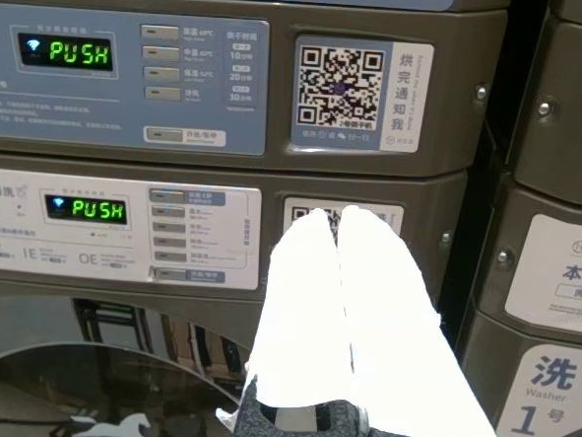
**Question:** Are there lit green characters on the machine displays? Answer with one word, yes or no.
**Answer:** Yes

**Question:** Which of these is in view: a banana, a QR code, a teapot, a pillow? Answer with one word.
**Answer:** QR

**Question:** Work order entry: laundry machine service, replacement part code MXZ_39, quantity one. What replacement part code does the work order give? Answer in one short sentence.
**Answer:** The replacement part code is MXZ_39.

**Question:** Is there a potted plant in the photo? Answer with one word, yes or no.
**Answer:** No

**Question:** Does the washer control panel at x=101, y=235 sit beyond the 30 cm mark from the camera? (yes/no)
**Answer:** Yes

